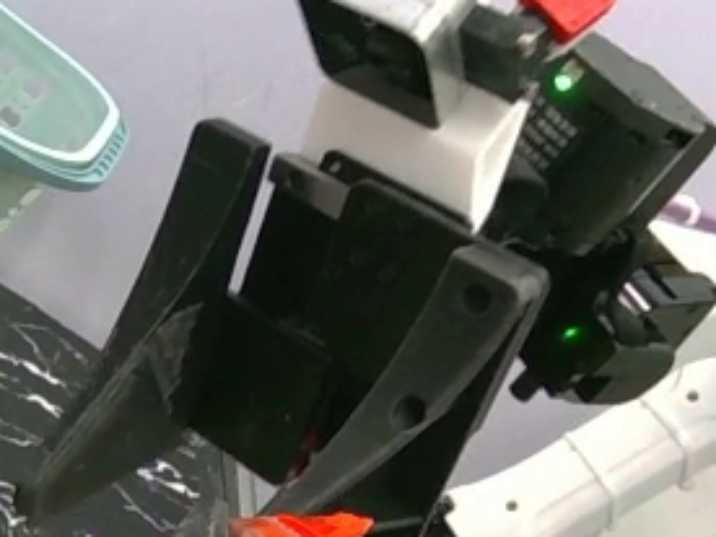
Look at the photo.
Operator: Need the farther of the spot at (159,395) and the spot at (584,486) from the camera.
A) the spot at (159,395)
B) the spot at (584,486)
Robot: B) the spot at (584,486)
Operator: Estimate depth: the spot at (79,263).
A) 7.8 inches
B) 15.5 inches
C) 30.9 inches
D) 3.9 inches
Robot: C) 30.9 inches
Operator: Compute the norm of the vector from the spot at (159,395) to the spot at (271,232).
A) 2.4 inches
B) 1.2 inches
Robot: A) 2.4 inches
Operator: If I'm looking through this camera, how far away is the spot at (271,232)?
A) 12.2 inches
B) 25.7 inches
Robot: A) 12.2 inches
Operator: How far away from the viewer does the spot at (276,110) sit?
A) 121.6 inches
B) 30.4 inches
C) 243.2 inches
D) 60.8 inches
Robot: B) 30.4 inches
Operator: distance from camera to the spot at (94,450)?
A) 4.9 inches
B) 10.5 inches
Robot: B) 10.5 inches
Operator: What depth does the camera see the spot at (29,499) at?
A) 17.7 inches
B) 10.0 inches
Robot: B) 10.0 inches
